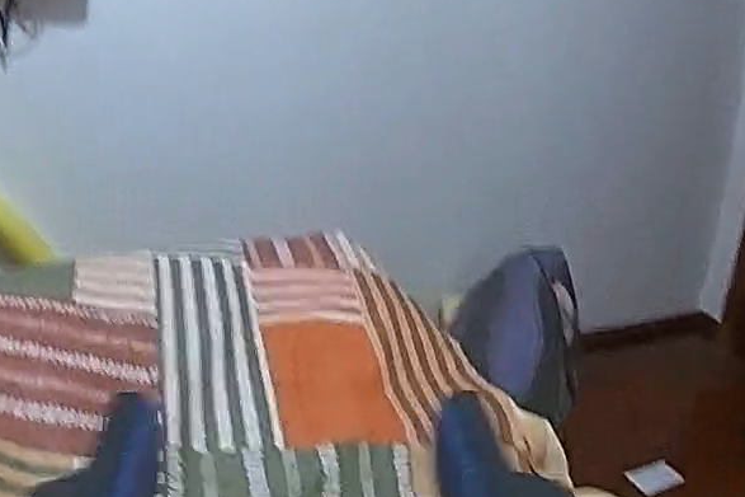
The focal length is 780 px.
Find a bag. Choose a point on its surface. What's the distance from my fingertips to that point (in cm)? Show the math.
Where the fingertips would meet: at (300, 418), depth ≈ 13.1 cm
Bag: at (514, 326), depth ≈ 165.2 cm
Ahead = object depth − fingertip depth = 165.2 − 13.1 = 152.1 cm
Right of the fingertips ≈ 46.4 cm
Down from the fingertips ≈ 20.8 cm
Distance = √(ahead² + right² + down²) = √(152.1² + 46.4² + 20.8²) = 160.4 cm
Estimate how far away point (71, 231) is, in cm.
149.6
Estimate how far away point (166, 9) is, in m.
1.429
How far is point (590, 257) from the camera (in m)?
2.044
